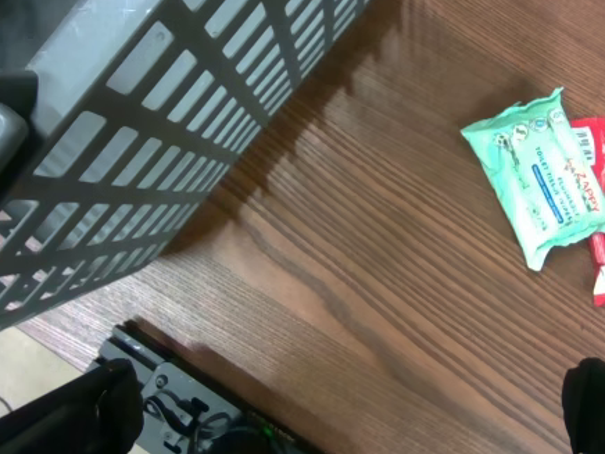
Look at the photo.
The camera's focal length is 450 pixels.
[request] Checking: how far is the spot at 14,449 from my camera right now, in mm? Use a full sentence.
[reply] The spot at 14,449 has a depth from the camera of 69 mm.
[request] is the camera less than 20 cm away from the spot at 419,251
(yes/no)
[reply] no
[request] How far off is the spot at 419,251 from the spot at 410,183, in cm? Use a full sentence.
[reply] The spot at 410,183 and the spot at 419,251 are 5.7 cm apart.
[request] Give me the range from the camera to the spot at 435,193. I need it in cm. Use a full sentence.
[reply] Measured from the camera, the spot at 435,193 is 36.4 cm away.
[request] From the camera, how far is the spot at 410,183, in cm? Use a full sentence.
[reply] The distance from the camera to the spot at 410,183 is 36.7 cm.
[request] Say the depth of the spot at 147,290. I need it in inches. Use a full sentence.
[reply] From the viewpoint of this photo, the spot at 147,290 is 15.7 in away.
